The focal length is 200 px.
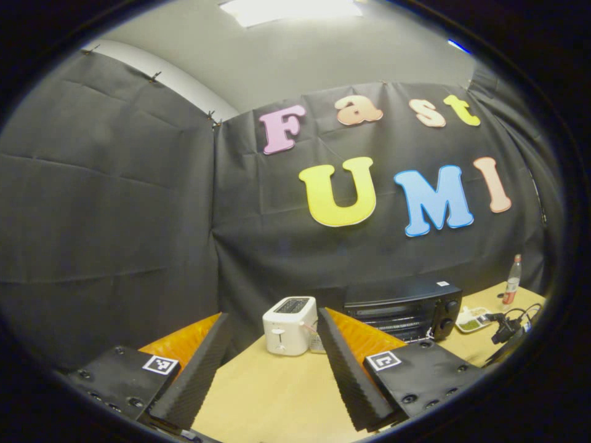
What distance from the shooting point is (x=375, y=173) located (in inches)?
33.09

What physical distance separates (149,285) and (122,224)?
29.5cm

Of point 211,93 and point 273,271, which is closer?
point 273,271

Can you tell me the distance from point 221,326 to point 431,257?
2.876 feet

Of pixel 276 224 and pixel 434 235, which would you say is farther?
pixel 276 224

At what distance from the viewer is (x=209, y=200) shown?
1.015m

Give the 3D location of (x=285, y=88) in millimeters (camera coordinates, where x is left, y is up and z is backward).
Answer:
(59, 2178, -2248)

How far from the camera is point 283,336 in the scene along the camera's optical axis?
506mm

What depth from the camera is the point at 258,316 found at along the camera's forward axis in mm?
925

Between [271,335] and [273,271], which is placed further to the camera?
[273,271]

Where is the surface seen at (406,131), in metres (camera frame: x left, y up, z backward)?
(-0.600, 0.528, -0.817)

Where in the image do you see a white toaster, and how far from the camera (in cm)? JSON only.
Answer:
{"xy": [290, 325], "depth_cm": 50.4}

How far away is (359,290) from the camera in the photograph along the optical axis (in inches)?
30.89

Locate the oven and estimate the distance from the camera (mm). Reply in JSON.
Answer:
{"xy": [403, 304], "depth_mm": 430}

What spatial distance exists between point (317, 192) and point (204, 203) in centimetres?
59.5

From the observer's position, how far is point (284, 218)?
0.929 meters

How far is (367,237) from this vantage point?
80.9cm

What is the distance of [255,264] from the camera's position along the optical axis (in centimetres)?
93.6

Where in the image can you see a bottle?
[513,280]

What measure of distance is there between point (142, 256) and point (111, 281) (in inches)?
7.15
